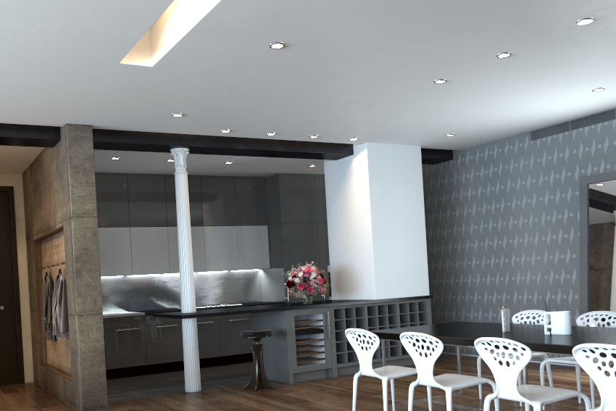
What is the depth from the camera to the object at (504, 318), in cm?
535.0
